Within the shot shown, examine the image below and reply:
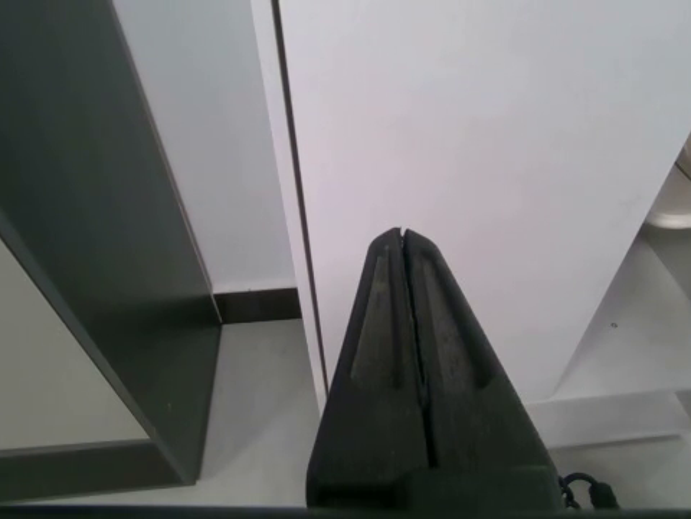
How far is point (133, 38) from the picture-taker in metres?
0.51

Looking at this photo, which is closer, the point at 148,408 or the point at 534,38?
the point at 534,38

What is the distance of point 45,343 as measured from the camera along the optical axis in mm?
389

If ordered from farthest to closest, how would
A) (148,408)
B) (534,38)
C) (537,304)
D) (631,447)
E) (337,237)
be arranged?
(631,447), (148,408), (537,304), (337,237), (534,38)

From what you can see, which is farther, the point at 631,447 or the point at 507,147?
the point at 631,447

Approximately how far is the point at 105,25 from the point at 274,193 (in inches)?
10.67

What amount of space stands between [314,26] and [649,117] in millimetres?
206

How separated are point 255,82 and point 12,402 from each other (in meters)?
0.41

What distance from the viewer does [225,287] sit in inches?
31.32

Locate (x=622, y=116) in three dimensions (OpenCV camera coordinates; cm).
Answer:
(16.4, -8.5, 27.6)

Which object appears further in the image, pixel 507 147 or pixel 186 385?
pixel 186 385

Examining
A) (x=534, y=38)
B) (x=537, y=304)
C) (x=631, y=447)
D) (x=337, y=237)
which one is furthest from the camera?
(x=631, y=447)

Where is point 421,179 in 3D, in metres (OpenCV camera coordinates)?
(0.047, -0.049, 0.293)

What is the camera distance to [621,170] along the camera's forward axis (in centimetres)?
30.6

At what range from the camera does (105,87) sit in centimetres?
46.5

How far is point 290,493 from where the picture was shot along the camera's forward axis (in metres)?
0.65

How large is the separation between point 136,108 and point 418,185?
15.03 inches

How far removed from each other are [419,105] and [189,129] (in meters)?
0.41

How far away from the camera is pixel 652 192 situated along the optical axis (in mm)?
325

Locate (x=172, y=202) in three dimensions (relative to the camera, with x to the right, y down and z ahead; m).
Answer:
(-0.224, -0.073, 0.629)

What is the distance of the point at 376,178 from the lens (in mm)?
288

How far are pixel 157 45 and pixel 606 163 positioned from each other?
1.499 feet

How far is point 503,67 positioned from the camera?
245 millimetres
